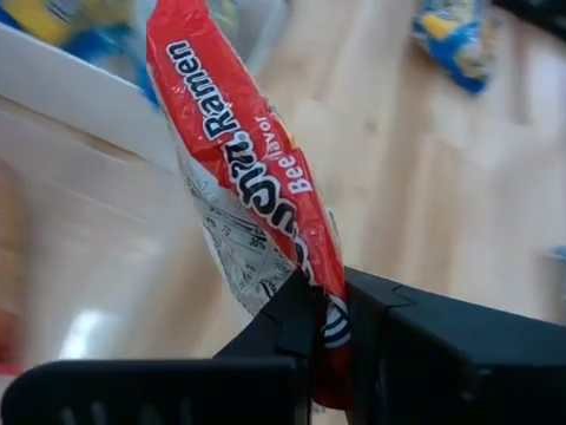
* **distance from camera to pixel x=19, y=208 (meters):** 0.23
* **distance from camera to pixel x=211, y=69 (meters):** 0.12
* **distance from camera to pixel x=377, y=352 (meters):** 0.06
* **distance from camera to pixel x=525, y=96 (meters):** 0.48
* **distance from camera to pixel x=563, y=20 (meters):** 0.56
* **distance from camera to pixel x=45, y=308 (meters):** 0.22
